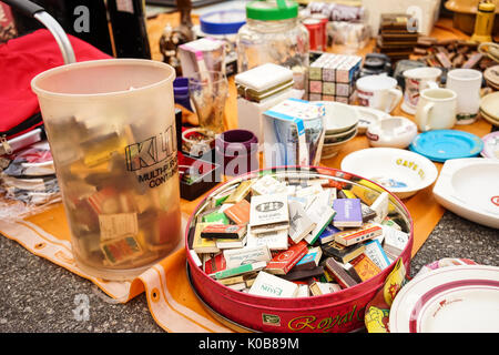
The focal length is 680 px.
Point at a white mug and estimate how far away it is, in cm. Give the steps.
Pixel: (466, 93)
Edges: (464, 69), (468, 123)
Span in the image = sqrt((468 - 464)^2 + (123 - 69)^2) = 54 px
Physical span ≈ 9.5 cm
Distance from the camera = focal length * physical span / span in the image = 680 * 9.5 / 54 = 119.6 cm
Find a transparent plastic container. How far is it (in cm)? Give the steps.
Pixel: (115, 161)
Edges: (100, 61), (131, 276)
Span in the image = sqrt((131 - 100)^2 + (276 - 61)^2) = 217 px
Physical span ≈ 26.1 cm
Distance from the camera = focal length * physical span / span in the image = 680 * 26.1 / 217 = 81.8 cm
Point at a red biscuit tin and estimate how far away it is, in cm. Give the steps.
Pixel: (298, 308)
Edges: (216, 315), (411, 220)
Span in the image = sqrt((411 - 216)^2 + (315 - 220)^2) = 217 px
Physical span ≈ 24.3 cm
Distance from the camera = focal length * physical span / span in the image = 680 * 24.3 / 217 = 76.1 cm
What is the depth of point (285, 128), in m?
0.985
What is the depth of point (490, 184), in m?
0.988
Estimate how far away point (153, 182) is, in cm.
82.5
